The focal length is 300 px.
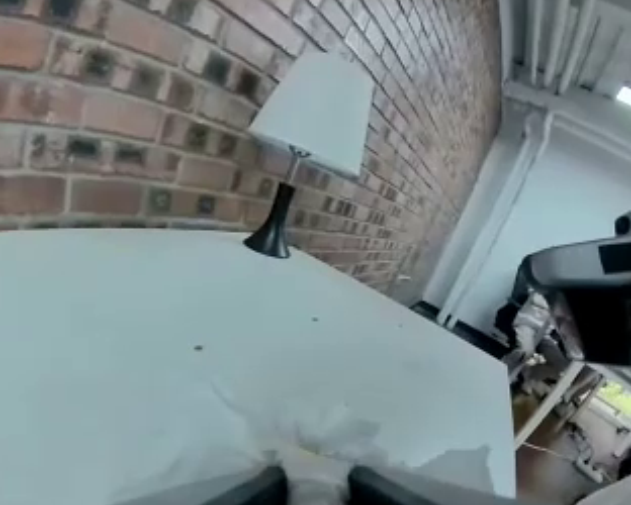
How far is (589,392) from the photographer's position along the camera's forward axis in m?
2.00

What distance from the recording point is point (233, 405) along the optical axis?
0.617 ft

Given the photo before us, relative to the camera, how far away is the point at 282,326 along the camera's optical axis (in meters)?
0.32

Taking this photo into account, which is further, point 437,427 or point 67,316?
point 437,427

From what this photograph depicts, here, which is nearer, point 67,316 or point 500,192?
point 67,316

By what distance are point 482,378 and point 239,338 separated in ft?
1.10

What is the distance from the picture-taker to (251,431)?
0.17 metres

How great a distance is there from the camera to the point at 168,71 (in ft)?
1.38

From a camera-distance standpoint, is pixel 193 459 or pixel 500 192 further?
pixel 500 192

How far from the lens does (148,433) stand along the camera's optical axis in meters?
0.14

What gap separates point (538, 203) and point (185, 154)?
3.44 metres

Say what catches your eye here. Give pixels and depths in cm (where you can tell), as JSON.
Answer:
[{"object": "crumpled white tissue", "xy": [324, 437]}, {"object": "lamp", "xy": [310, 122], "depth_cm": 47.7}, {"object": "brick wall", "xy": [55, 9]}, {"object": "white table", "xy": [19, 372]}]

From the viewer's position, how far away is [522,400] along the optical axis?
6.942ft

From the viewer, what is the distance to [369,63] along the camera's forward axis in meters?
0.82

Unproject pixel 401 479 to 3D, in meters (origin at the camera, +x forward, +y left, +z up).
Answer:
(0.078, -0.028, -0.071)

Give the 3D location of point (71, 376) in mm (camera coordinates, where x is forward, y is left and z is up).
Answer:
(155, 159, -74)

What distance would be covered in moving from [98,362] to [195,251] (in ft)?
0.96

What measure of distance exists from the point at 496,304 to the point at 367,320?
3206 millimetres
